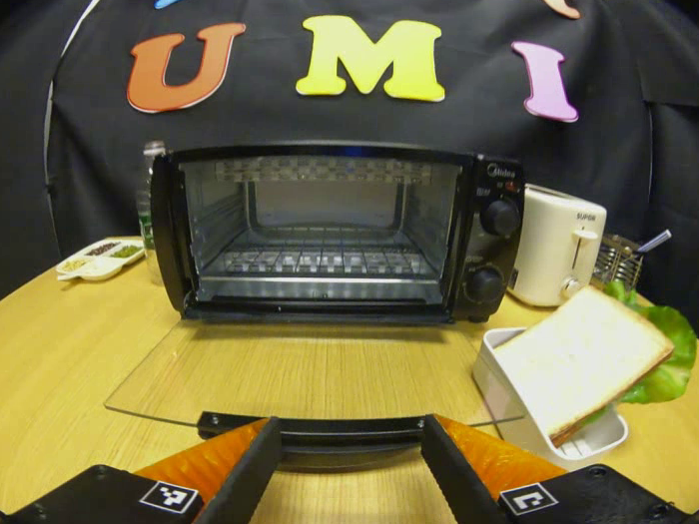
Camera-wise, the divided condiment dish at pixel 100,260 or the white toaster at pixel 556,248, which is closer?
=> The white toaster
Which is more close to camera, pixel 437,294 or the white tray at pixel 515,406?
=> The white tray at pixel 515,406
How much distance separates the camera from pixel 356,363?
=> 25.8 cm
how far apart the divided condiment dish at pixel 100,260 and the white tray at pixel 515,406
=> 59.6 cm
Which is nearer in depth, pixel 269,523 or pixel 107,169?
=> Pixel 269,523
